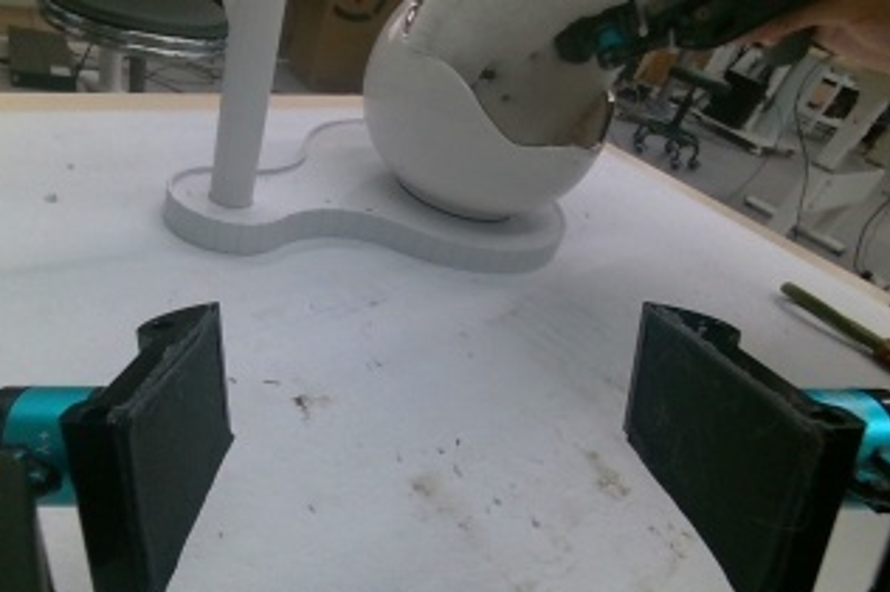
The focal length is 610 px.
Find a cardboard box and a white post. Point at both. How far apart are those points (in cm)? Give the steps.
Cardboard box: at (319, 38), depth ≈ 249.0 cm
White post: at (240, 150), depth ≈ 27.2 cm
Difference across the image ≈ 115.5 cm
Depth difference = 249.0 - 27.2 = 221.8 cm
Straight-line distance = √(difference across the image² + depth difference²) = √(115.5² + 221.8²) = 250.1 cm
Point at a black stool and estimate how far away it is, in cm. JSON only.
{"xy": [654, 128], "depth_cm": 338.1}
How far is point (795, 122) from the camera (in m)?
3.51
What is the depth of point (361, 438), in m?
0.21
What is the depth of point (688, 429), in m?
0.09
